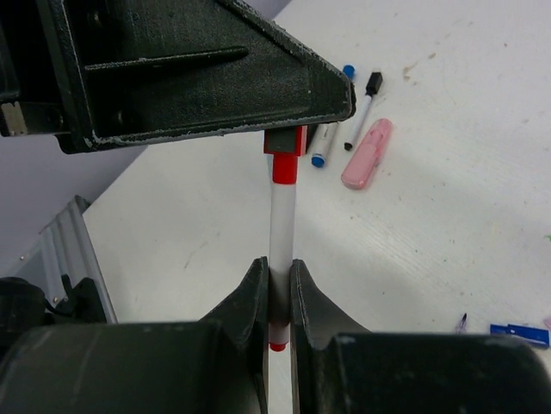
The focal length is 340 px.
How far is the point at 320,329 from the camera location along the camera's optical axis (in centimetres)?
7.5

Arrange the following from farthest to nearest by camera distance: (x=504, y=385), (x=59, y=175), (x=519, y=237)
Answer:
1. (x=59, y=175)
2. (x=519, y=237)
3. (x=504, y=385)

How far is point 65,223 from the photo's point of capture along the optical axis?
57.4cm

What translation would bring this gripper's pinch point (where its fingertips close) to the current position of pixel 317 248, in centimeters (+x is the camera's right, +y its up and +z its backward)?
(3.6, -1.9, -19.2)

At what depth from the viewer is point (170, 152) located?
53.5 cm

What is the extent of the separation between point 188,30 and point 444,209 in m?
0.270

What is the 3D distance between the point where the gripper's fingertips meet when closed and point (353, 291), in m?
0.177

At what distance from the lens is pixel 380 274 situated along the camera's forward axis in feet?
0.988

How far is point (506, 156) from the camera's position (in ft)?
0.972

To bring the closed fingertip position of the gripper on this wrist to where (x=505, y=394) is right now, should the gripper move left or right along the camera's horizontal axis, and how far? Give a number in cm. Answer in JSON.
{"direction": "right", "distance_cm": 2.2}

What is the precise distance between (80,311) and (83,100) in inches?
17.16

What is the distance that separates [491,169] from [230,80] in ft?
0.923

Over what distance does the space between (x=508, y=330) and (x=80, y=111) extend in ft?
0.922

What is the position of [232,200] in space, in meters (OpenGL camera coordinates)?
(-0.063, 0.015, -0.426)

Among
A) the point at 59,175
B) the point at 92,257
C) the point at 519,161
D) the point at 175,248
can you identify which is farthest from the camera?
the point at 59,175

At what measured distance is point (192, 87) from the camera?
4.06 inches

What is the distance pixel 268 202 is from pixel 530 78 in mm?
289

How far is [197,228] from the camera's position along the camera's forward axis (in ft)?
1.418

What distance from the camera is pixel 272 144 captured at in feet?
0.370

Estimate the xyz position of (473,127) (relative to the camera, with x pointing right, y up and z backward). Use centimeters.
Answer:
(18.4, 8.2, -32.3)

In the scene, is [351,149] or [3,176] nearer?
[351,149]

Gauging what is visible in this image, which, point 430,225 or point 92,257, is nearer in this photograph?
point 430,225

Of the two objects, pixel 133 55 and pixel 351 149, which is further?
pixel 351 149

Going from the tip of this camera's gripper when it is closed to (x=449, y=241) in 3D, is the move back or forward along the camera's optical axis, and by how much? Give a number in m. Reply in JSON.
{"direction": "forward", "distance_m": 0.137}

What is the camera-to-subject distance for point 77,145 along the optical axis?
0.102 m

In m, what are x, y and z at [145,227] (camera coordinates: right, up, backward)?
(-0.196, -0.021, -0.482)

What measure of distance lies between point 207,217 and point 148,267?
10.4 cm
